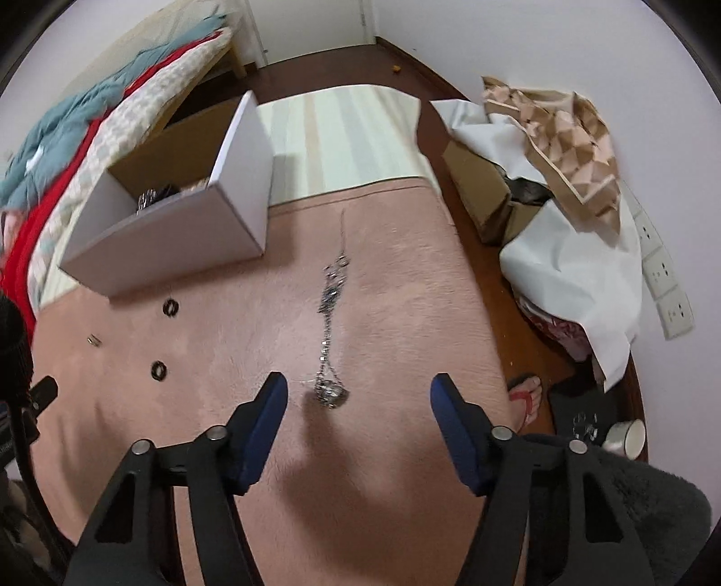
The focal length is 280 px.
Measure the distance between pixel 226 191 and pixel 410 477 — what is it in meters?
0.175

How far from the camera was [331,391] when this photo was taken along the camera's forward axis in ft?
0.463

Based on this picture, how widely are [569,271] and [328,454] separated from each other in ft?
1.825

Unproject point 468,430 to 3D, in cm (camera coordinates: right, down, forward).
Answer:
(3.4, 3.8, 7.5)

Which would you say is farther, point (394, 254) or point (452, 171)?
point (452, 171)

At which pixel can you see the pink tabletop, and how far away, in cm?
[406,279], 16.3 cm

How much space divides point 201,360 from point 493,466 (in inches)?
6.58

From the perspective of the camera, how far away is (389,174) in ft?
0.648

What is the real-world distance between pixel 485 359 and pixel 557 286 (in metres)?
0.439

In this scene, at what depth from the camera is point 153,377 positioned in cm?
15.2

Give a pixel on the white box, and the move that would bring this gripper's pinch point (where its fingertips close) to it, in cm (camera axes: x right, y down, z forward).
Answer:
(180, 234), offset (-10.9, -8.0, 1.0)

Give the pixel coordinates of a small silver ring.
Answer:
(93,340)

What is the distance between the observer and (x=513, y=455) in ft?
0.199

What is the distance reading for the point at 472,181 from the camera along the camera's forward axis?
0.587 metres

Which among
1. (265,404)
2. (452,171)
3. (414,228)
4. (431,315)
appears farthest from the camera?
(452,171)

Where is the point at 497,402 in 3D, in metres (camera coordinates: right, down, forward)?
(0.075, 0.052, 0.131)

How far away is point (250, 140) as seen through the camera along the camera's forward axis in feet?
0.521

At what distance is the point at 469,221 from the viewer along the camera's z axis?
27.41 inches

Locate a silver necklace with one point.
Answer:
(331, 295)

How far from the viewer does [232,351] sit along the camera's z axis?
0.155 meters

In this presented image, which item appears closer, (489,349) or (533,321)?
(489,349)
